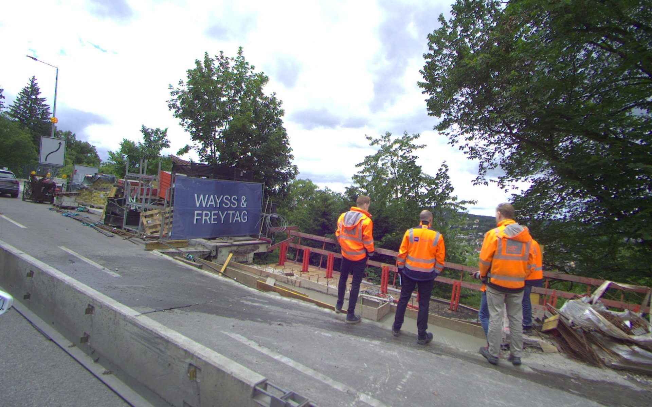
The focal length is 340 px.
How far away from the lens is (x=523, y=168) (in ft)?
39.5

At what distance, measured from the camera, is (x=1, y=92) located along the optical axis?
2420 inches

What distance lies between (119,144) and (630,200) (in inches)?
998

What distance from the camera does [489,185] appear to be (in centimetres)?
1149

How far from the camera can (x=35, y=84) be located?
6206 cm

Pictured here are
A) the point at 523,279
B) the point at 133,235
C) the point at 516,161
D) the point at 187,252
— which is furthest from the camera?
the point at 516,161

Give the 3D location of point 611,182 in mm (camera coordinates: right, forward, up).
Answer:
(6888, 8140, 706)

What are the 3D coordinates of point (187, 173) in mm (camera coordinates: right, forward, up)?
(-4790, 11510, 1306)

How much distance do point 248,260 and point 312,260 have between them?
3.82 metres

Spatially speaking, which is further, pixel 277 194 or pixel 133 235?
pixel 277 194

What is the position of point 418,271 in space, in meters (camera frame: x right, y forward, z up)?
(1.21, 4.47, -0.76)

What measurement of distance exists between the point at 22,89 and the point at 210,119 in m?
71.6

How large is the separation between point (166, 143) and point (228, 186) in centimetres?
1502

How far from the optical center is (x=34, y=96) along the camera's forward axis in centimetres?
6186

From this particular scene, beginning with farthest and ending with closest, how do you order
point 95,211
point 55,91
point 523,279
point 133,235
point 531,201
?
point 55,91 → point 95,211 → point 531,201 → point 133,235 → point 523,279

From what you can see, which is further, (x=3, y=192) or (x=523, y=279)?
(x=3, y=192)

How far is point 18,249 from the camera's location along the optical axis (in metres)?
6.69

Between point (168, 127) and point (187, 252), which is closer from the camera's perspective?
point (187, 252)

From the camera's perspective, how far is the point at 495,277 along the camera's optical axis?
13.4ft

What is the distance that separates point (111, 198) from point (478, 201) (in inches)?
608

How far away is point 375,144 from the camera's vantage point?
48.0 feet

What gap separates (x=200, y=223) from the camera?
1022 cm

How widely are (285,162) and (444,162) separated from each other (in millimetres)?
7590
